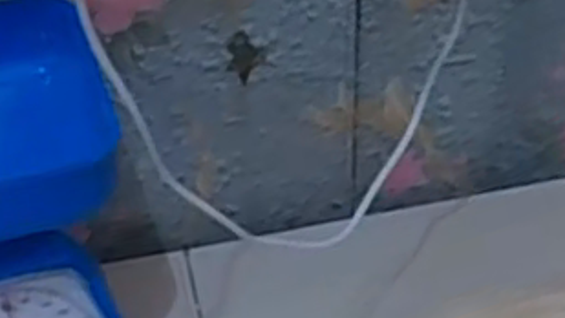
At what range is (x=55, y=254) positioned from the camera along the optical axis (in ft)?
1.881

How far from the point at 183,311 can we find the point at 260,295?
5.2 centimetres

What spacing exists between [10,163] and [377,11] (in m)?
0.250

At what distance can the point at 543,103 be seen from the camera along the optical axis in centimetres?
75.6

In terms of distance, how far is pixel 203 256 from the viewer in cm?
72.3

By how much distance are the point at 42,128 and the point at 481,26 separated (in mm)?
294

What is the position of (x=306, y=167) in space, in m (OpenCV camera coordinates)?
(0.017, 0.006, 0.747)

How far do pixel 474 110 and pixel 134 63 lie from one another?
25.0 cm

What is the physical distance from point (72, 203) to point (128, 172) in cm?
17.7

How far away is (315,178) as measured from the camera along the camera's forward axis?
2.481ft

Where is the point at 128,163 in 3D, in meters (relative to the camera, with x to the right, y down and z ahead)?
(-0.100, 0.003, 0.697)

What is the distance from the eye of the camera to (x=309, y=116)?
71.5 cm

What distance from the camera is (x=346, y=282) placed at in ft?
2.360

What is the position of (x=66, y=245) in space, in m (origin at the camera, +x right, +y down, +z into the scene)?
(-0.118, 0.047, 0.581)

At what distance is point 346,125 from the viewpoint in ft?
2.395

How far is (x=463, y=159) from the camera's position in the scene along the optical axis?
2.551 ft

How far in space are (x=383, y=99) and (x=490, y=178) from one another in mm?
122

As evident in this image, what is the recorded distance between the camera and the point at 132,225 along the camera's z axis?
738 millimetres
